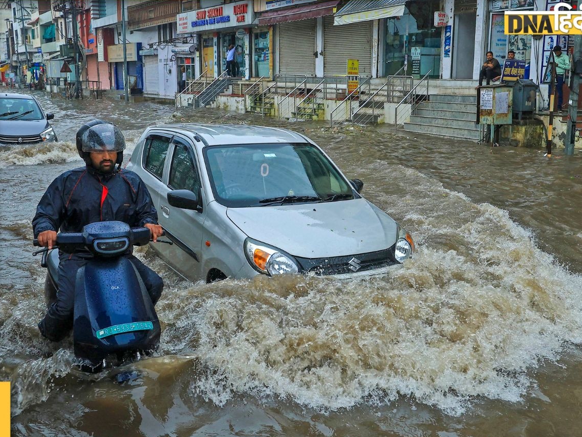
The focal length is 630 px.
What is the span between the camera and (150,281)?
13.4 feet

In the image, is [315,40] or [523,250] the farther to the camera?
[315,40]

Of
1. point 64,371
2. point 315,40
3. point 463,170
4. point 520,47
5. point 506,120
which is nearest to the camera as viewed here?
point 64,371

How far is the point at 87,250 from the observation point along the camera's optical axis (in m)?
4.03

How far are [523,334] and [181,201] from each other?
2912 millimetres

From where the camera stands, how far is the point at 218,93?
34.9 metres

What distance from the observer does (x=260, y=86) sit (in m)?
31.9

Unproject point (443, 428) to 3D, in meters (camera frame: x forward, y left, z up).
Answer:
(3.67, -0.89, -1.22)

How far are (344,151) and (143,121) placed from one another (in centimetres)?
1363

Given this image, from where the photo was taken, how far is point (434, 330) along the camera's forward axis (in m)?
4.72

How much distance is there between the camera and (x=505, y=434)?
11.9ft

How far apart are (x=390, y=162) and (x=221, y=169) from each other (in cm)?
863

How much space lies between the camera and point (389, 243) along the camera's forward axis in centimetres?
521

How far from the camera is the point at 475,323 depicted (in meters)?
4.79

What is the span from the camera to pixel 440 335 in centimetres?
466

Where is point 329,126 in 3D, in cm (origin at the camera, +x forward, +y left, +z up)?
(2155, -130, 313)

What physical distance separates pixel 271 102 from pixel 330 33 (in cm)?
410

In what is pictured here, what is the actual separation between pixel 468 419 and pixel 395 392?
0.49 metres

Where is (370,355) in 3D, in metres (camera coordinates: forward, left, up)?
(4.30, -0.54, -0.93)

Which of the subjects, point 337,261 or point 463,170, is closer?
point 337,261

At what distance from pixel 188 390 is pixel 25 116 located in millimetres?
13294

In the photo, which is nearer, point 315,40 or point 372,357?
point 372,357

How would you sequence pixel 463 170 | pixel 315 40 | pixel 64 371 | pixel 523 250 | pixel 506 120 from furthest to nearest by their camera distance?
pixel 315 40
pixel 506 120
pixel 463 170
pixel 523 250
pixel 64 371
